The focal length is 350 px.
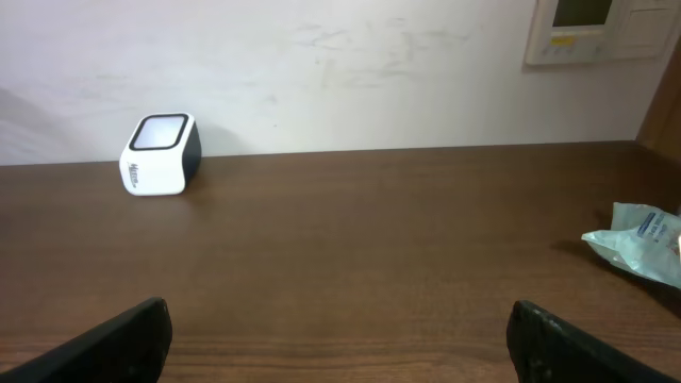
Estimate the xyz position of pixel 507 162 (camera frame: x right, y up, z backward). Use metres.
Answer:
(0.284, 0.047, -0.576)

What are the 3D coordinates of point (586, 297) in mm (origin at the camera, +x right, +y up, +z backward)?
(230, -99, -316)

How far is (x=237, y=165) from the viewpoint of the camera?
1.959 ft

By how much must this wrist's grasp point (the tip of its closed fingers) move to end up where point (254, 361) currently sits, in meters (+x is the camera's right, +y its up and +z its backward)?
(-0.064, -0.099, -0.173)

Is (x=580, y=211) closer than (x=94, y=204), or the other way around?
(x=580, y=211)

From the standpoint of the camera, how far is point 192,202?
0.487 meters

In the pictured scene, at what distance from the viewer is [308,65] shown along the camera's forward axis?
563mm

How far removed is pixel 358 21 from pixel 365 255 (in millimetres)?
368

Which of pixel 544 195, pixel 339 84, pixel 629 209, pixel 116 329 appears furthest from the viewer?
pixel 339 84

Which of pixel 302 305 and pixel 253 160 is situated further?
pixel 253 160

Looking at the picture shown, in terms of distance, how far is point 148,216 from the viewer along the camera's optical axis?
0.459 meters

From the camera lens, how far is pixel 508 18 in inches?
21.09

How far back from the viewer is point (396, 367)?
0.260 meters

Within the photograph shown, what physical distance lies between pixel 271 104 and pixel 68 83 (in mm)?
334

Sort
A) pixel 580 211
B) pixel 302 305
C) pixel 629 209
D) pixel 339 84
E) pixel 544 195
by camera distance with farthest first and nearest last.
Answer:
pixel 339 84, pixel 544 195, pixel 580 211, pixel 629 209, pixel 302 305

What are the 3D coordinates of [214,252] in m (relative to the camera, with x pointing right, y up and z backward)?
(-0.139, -0.071, -0.389)

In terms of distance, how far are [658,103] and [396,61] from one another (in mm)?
471

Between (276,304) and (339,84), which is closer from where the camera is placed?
(276,304)

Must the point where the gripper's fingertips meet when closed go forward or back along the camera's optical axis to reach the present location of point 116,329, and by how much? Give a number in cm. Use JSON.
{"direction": "back", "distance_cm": 2.1}

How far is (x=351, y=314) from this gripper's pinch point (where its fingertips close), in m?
0.225

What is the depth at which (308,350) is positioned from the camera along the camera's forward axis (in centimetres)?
27.5

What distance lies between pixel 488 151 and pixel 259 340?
51.2 cm

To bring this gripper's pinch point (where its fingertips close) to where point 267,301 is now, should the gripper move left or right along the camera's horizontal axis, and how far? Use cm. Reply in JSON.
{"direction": "left", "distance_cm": 6.5}

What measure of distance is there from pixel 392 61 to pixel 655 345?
473 mm

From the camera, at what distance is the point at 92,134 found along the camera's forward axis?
23.97 inches

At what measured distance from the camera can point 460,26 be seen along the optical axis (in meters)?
0.540

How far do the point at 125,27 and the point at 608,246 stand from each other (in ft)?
2.267
